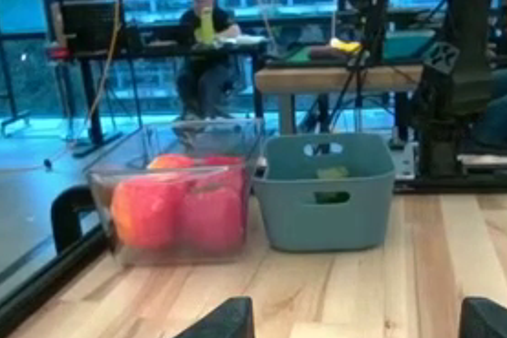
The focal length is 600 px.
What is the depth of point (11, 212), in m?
3.396
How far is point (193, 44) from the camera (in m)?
3.906
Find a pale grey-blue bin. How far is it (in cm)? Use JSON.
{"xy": [306, 225], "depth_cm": 57.9}
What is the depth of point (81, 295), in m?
0.537
